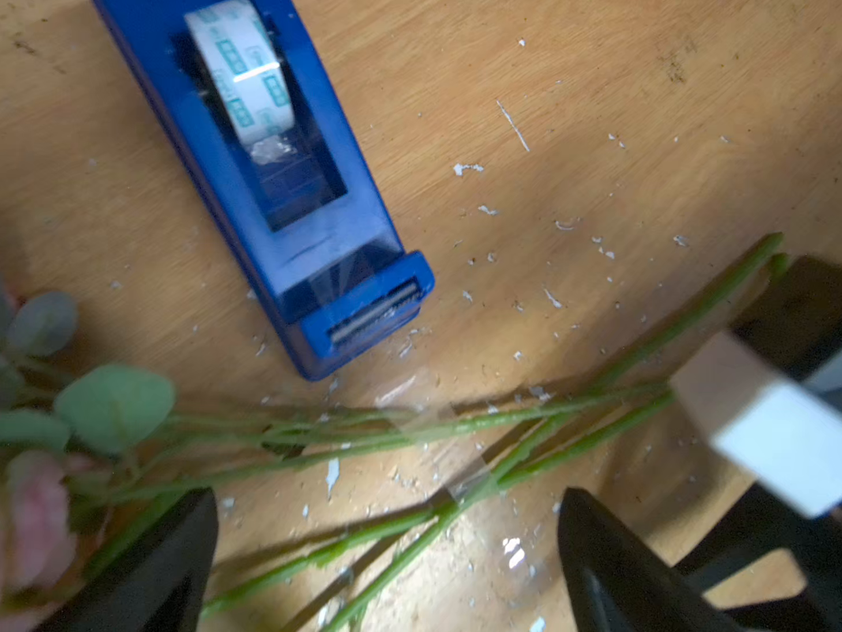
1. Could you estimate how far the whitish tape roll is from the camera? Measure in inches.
4.4
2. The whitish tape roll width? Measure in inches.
0.8
